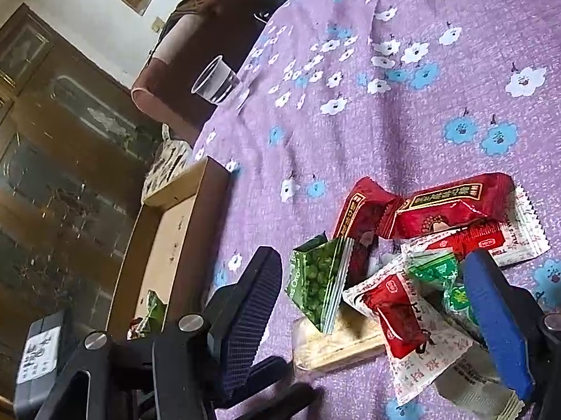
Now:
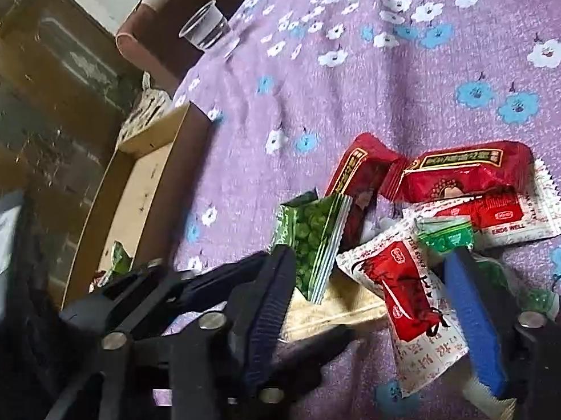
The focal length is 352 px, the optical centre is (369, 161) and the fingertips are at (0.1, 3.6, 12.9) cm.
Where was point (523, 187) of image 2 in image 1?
[502, 215]
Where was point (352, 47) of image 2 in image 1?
[350, 94]
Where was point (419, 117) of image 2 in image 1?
[411, 158]
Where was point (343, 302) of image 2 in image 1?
[353, 331]
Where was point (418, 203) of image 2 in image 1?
[413, 238]
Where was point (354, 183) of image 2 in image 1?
[356, 225]
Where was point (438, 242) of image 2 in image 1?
[426, 273]
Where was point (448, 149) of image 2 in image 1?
[436, 187]
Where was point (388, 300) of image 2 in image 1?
[383, 325]
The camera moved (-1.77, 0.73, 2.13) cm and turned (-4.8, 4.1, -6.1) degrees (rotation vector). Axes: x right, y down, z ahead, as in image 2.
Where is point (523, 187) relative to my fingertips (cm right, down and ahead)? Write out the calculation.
Same point in image 1: (502, 215)
Lens distortion: small
With the camera's turn undone = (502, 215) rotated by (4.8, -4.1, 6.1) degrees = (468, 196)
Parallax in x = 468 - 523 = -55 px
Pixels from centre = 468 - 369 = 99 px
Depth = (focal length × move right - pixels from centre × move ahead) / parallax = (352 × (-1.77) - 99 × 2.13) / (-55) = (-623.04 - 210.87) / (-55) = -833.91 / (-55) = 15.2 cm
Right of the camera ≈ 7.1 cm
Down from the camera ≈ 1.2 cm
Offset = (right, down, depth) - fingertips = (7.1, 1.2, 15.2) - (0.1, 3.6, 12.9) = (7.0, -2.4, 2.3) cm
Would closing now pinch that exact spot? no
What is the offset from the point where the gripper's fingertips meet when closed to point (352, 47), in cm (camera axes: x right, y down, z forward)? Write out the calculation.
Same point in image 1: (350, 94)
Lens distortion: small
With the camera's turn undone = (350, 94) rotated by (4.8, -4.1, 6.1) degrees = (333, 59)
Parallax in x = 333 - 352 = -19 px
Pixels from centre = 333 - 369 = -36 px
Depth = (focal length × move right - pixels from centre × move ahead) / parallax = (352 × (-1.77) - (-36) × 2.13) / (-19) = (-623.04 - (-76.68)) / (-19) = -546.36 / (-19) = 28.8 cm
Right of the camera ≈ -1.5 cm
Down from the camera ≈ -9.7 cm
Offset = (right, down, depth) - fingertips = (-1.5, -9.7, 28.8) - (0.1, 3.6, 12.9) = (-1.6, -13.3, 15.9) cm
Would closing now pinch that exact spot? no
